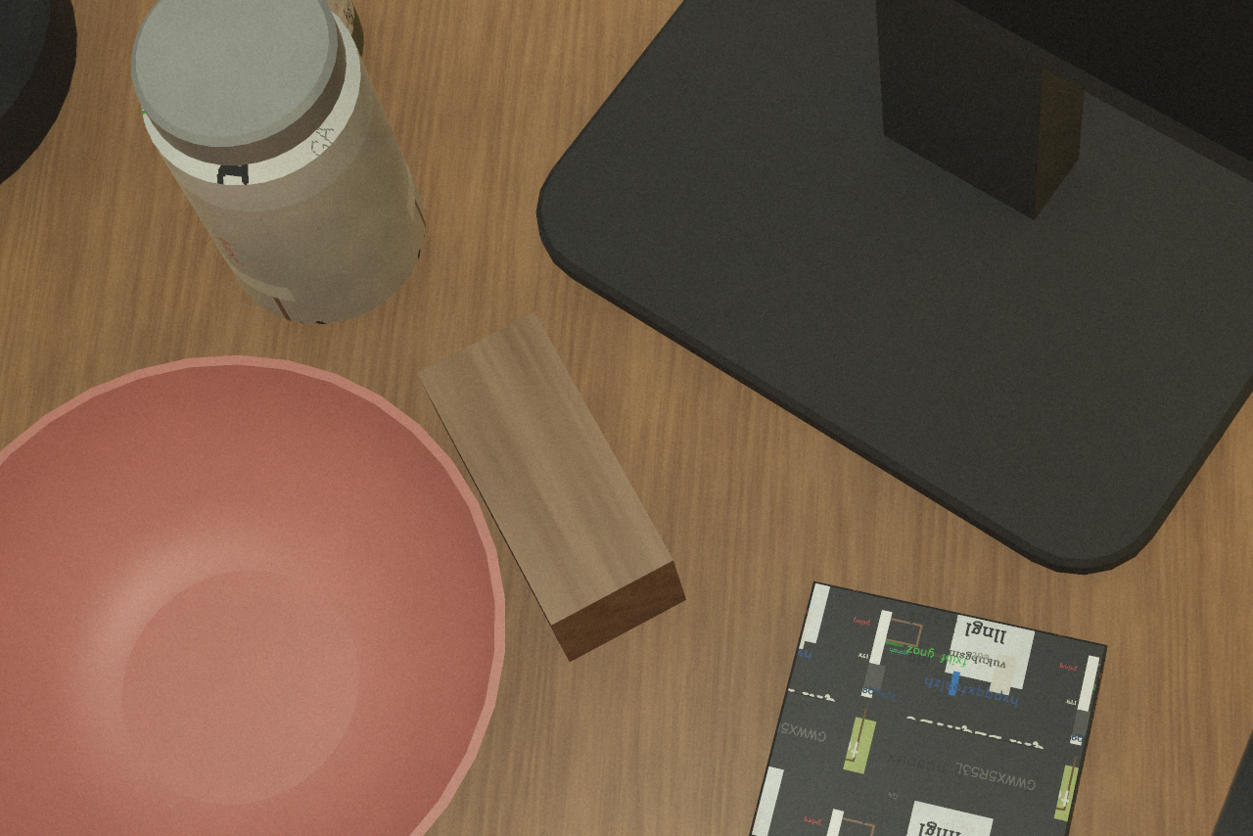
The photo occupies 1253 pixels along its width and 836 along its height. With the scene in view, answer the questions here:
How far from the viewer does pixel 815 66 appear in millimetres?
816

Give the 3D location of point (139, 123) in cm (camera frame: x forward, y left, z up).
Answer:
(85.0, 16.1, 9.7)

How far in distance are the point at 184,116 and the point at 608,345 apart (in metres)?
0.160

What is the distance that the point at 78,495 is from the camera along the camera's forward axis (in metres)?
0.774

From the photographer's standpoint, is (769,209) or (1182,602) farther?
(769,209)

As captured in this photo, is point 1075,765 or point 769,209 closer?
point 1075,765

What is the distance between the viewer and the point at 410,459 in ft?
2.469

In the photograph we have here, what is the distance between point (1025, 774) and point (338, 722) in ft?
0.661

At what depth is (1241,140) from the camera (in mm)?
644

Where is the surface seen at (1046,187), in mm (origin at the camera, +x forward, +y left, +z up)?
(778, -127, 70)

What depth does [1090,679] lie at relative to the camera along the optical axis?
0.715m

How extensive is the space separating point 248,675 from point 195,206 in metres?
0.140

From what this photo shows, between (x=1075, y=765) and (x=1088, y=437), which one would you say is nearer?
(x=1075, y=765)

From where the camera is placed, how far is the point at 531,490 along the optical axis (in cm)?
74.5

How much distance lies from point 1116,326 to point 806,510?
10.8 cm

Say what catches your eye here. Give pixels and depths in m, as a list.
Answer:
- block [553,487]: 0.745 m

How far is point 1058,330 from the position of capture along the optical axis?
0.773 m

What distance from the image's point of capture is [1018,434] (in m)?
0.762
